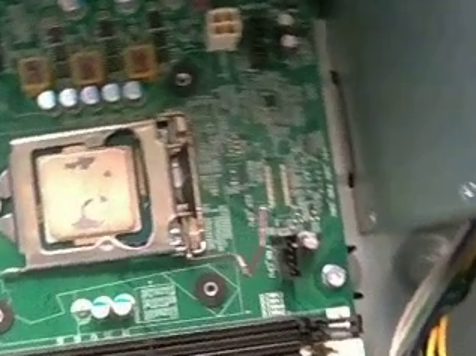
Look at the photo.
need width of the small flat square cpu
3.4 cm
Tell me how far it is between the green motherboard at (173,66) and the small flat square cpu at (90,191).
5.5 cm
